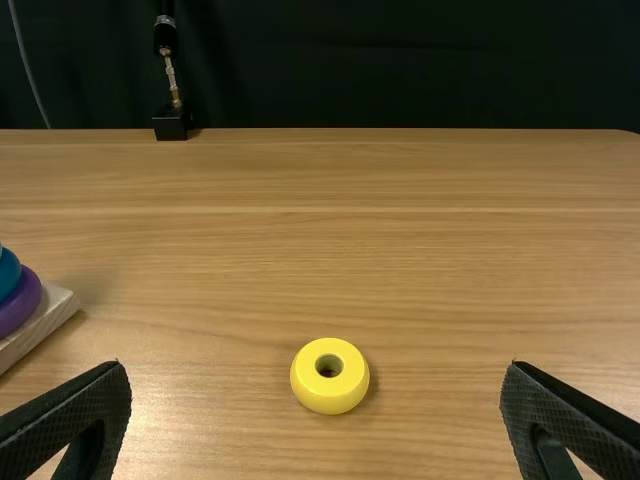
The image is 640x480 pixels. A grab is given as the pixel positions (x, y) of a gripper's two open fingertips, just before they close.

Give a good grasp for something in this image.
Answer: [[274, 380], [384, 385]]

